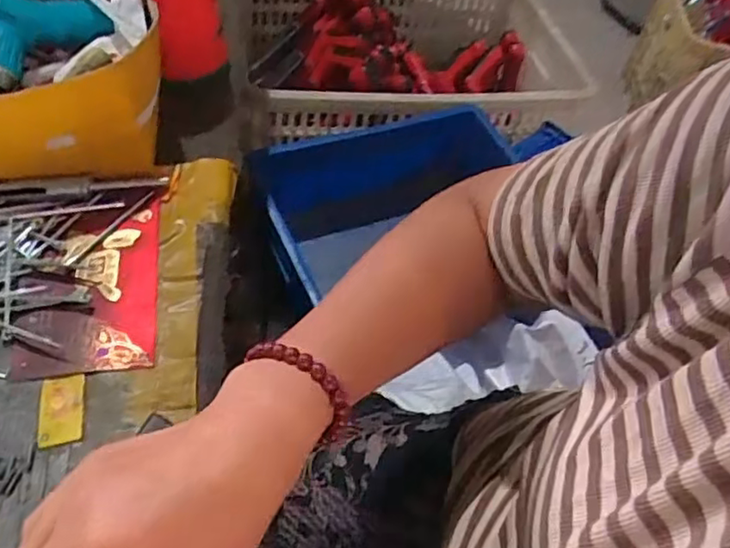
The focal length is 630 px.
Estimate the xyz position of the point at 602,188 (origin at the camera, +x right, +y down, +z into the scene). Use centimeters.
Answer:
(11.6, -4.2, 31.5)

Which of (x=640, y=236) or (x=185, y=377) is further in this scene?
(x=185, y=377)

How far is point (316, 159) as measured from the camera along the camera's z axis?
1017mm

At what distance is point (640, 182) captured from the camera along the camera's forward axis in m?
0.300

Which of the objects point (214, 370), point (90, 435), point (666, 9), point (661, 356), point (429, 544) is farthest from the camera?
point (666, 9)

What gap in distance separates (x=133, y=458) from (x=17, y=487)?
117 millimetres

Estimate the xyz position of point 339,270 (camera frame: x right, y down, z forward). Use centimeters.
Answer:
(-4.4, -0.6, 106.6)

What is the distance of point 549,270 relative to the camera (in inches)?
13.88

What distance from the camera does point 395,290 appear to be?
1.267 ft

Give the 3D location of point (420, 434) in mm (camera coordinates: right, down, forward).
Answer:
(47, 138, 547)

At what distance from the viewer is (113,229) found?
1.476ft

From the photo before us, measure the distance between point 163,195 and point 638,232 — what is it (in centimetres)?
33.7

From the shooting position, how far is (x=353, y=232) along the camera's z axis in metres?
1.107

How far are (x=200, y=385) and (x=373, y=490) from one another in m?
0.184

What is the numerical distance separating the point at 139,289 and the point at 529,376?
0.672m

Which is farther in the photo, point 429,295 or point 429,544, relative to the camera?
point 429,544

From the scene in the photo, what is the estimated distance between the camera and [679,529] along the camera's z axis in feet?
0.837

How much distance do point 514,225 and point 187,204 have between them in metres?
0.254

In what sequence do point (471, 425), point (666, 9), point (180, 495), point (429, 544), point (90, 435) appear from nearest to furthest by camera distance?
point (180, 495) → point (90, 435) → point (429, 544) → point (471, 425) → point (666, 9)

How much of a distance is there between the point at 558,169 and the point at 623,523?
180mm

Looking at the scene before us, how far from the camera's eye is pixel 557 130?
3.843 ft

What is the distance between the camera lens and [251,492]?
10.59 inches
